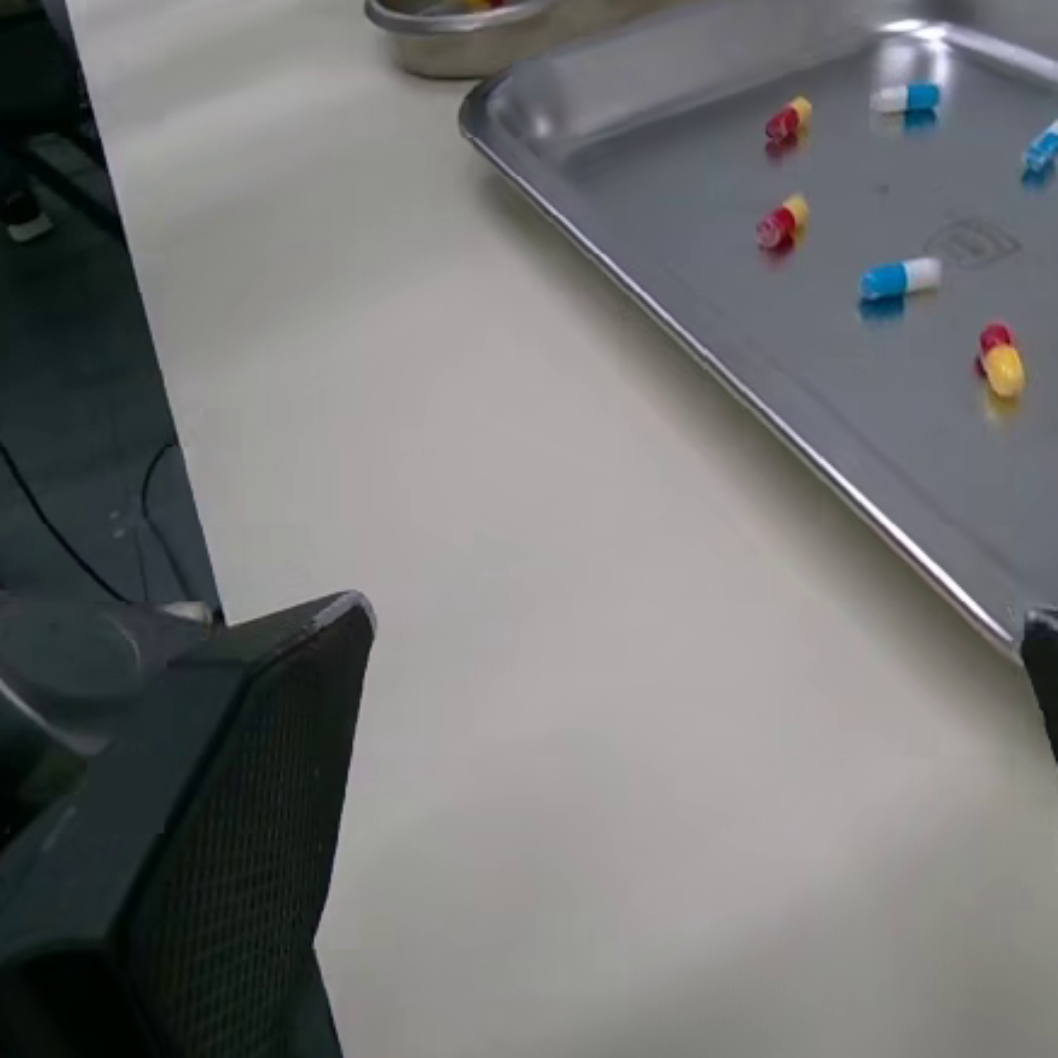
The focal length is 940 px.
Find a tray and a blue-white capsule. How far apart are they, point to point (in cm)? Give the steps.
Tray: pixel (1032, 489), depth ≈ 19.1 cm
Blue-white capsule: pixel (914, 274), depth ≈ 23.9 cm
Gap in the image plane ≈ 6.0 cm
Depth gap = 23.9 - 19.1 = 4.8 cm
Distance = sqrt(gap in the image plane^2 + depth gap^2) = sqrt(6.0^2 + 4.8^2) = 7.7 cm
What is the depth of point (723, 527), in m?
0.194
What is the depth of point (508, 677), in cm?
17.5
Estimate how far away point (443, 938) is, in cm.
14.3
